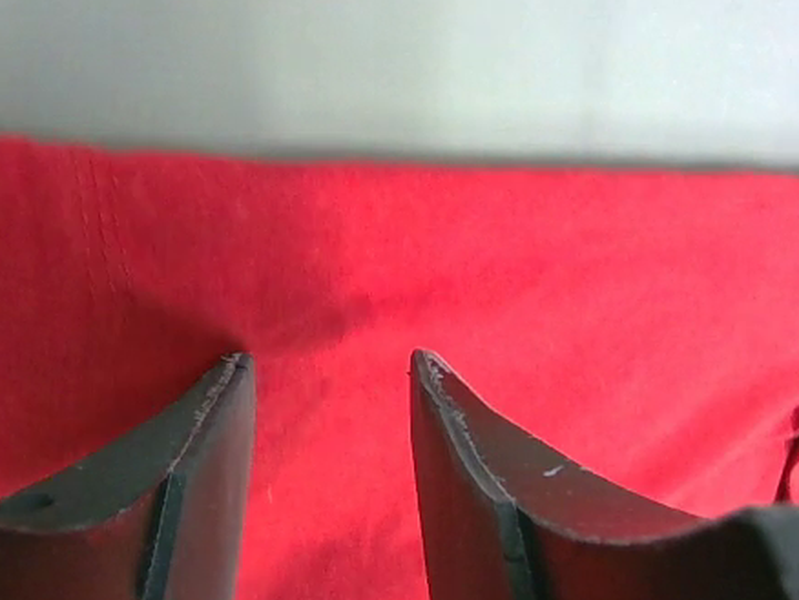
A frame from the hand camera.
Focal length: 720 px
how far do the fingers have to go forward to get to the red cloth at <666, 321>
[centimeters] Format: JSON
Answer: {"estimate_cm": 6.5}
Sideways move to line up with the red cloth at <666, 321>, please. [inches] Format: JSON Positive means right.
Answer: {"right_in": 4.6}
